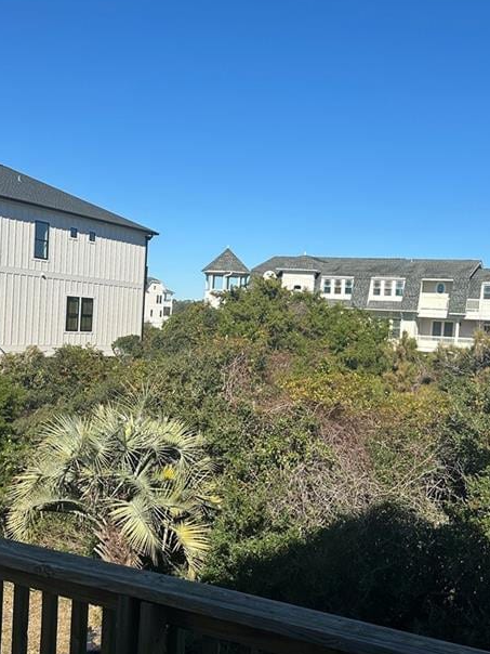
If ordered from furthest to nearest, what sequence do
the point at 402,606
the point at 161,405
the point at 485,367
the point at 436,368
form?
the point at 436,368, the point at 485,367, the point at 161,405, the point at 402,606

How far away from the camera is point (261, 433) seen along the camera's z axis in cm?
901

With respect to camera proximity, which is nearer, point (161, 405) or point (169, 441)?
point (169, 441)

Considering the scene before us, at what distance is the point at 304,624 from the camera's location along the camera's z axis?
160 cm

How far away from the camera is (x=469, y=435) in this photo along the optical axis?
27.2 feet

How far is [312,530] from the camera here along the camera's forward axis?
22.9ft

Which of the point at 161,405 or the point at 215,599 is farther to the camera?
the point at 161,405

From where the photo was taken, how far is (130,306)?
27.9m

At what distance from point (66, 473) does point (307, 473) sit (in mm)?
3004

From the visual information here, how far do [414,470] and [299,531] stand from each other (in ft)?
6.61

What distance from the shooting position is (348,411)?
10.6 m

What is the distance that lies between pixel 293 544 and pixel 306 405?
4383mm

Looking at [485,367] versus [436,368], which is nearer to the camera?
[485,367]

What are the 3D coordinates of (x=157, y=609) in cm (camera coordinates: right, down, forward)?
(-25, 79, 180)

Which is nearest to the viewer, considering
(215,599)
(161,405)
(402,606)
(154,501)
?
(215,599)

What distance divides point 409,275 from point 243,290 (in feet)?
52.3

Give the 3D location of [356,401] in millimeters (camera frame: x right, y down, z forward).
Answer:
(1924, 1281, 11164)

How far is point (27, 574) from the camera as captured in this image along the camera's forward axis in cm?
203

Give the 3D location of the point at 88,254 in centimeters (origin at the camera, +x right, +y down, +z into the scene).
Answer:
(-614, -281, 2567)

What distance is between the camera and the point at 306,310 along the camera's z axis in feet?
86.2

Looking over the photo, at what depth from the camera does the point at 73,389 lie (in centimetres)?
1666

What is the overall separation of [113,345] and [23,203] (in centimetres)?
657

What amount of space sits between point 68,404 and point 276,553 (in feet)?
26.8
